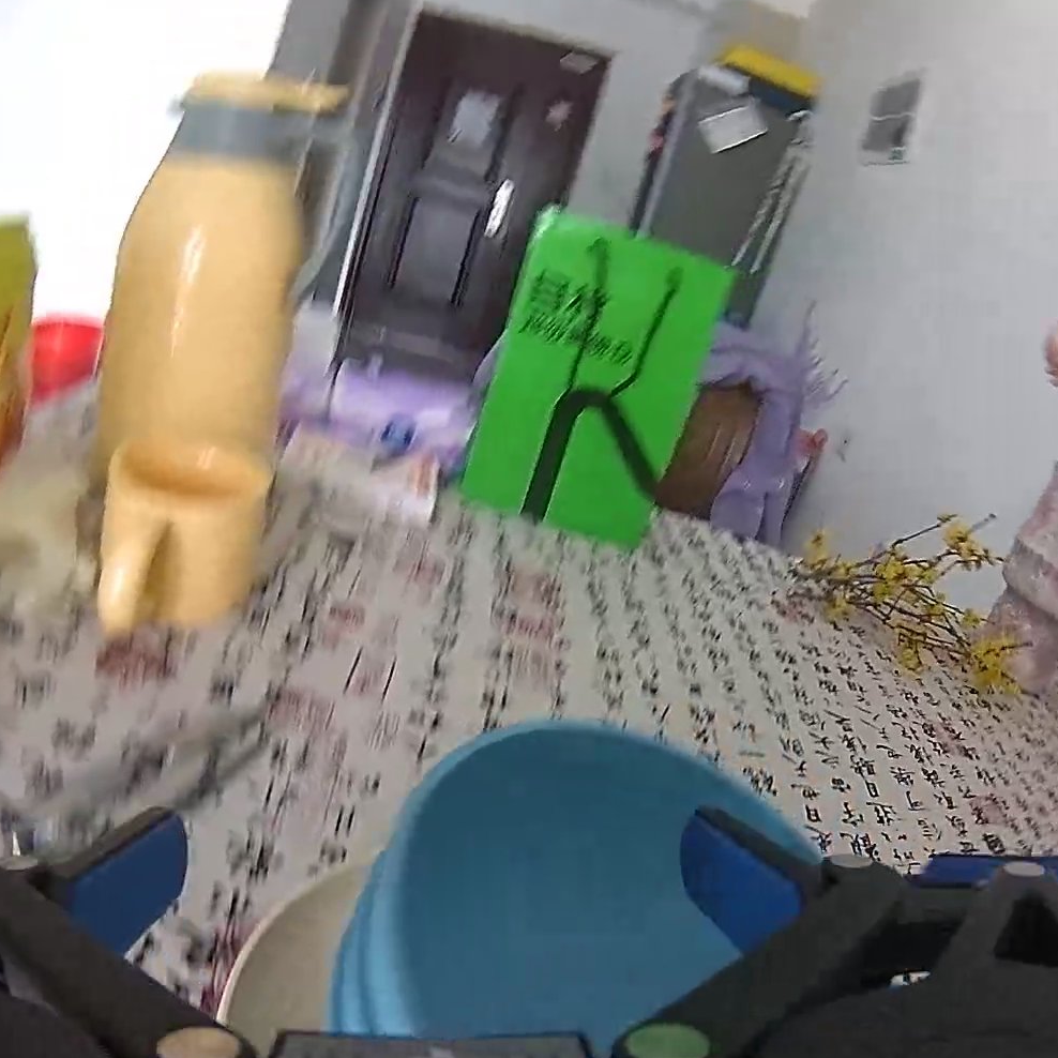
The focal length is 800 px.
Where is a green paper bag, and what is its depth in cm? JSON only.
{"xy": [615, 314], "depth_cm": 62.6}
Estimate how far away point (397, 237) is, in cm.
452.5
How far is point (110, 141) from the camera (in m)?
2.33
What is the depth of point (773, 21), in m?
2.73
